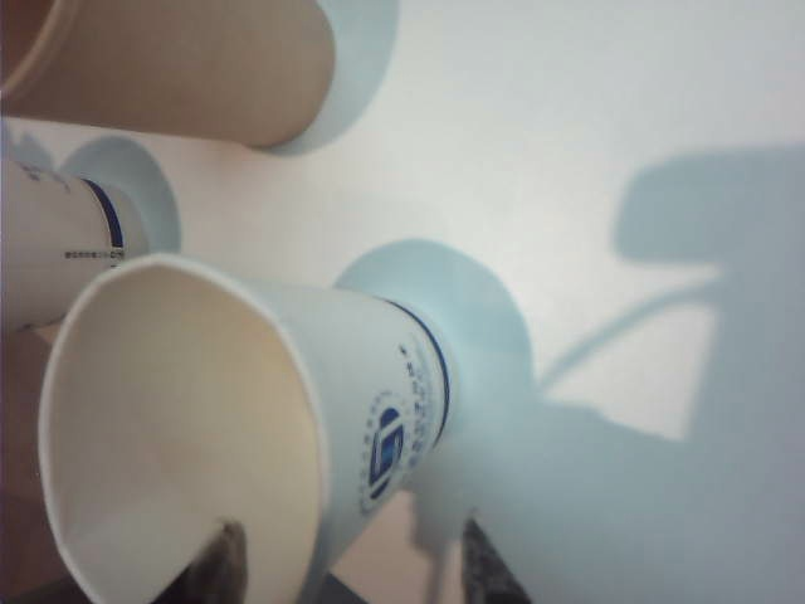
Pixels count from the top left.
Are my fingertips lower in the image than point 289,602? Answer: No.
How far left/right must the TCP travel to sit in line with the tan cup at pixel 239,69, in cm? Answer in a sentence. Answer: Centering the tool tip on the tan cup at pixel 239,69 calls for a sideways translation of 3.4 centimeters to the left.
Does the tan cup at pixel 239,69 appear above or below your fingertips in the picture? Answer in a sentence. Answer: In the picture, the tan cup at pixel 239,69 is above the fingertips.
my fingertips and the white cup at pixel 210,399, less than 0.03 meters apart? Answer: No
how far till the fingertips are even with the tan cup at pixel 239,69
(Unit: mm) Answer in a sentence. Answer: The approach depth from the fingertips to the tan cup at pixel 239,69 is about 85 millimeters.
